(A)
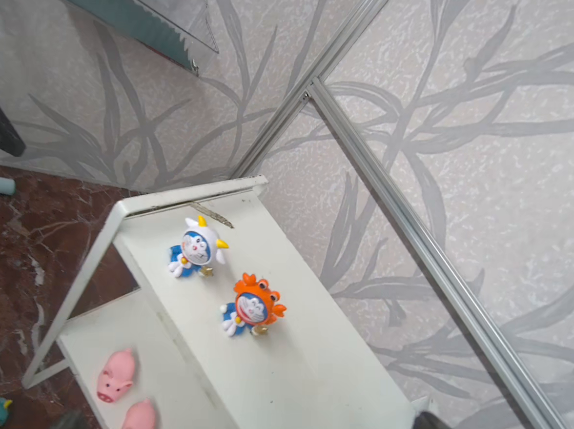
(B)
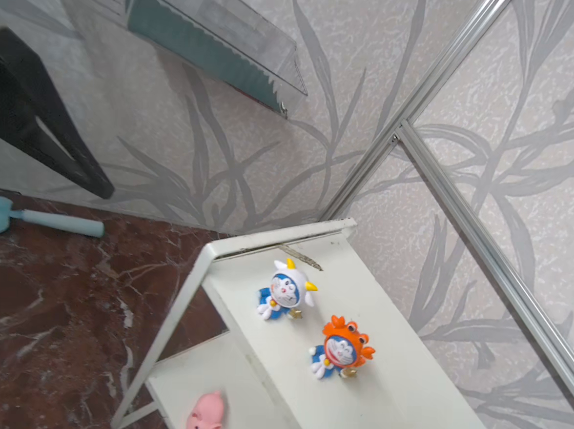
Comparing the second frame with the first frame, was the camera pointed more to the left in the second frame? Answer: Yes
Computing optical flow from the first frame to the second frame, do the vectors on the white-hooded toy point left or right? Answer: Right
